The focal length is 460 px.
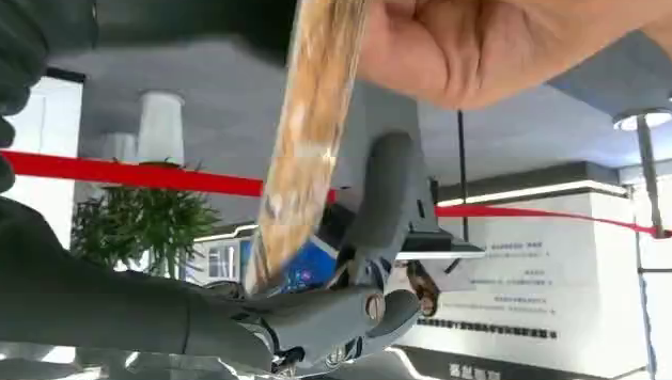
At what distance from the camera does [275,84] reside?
270.1cm

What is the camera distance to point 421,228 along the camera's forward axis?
3.806ft

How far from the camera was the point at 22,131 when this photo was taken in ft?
7.403

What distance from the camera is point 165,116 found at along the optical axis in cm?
271.1

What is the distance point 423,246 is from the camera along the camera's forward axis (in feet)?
3.737

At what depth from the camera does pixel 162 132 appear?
267.6 cm

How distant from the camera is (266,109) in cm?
312.1

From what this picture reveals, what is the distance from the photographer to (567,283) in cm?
484.3

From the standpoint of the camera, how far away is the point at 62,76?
239.7 cm
